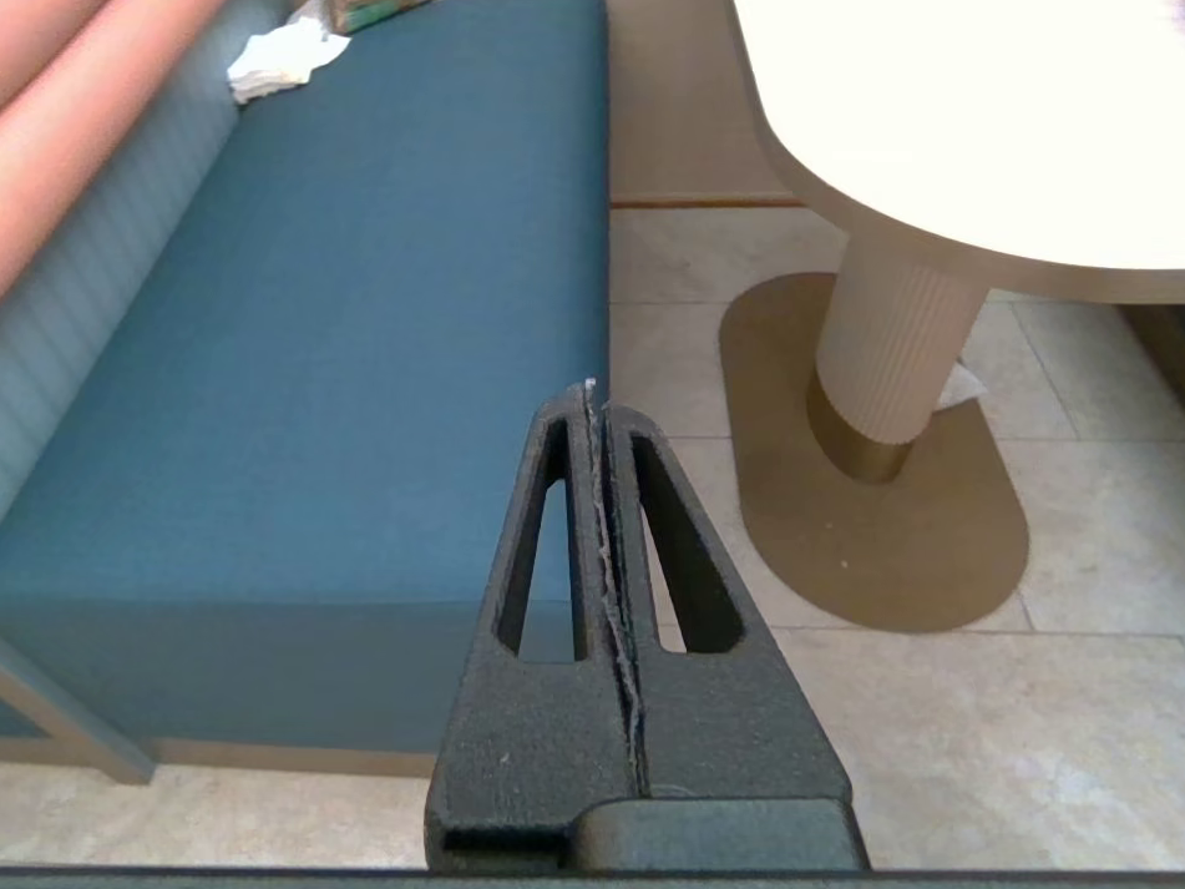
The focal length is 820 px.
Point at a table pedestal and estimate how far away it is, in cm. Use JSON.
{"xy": [887, 525], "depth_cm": 110.2}
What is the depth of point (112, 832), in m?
0.96
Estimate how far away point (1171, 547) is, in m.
1.07
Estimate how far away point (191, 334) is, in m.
0.78
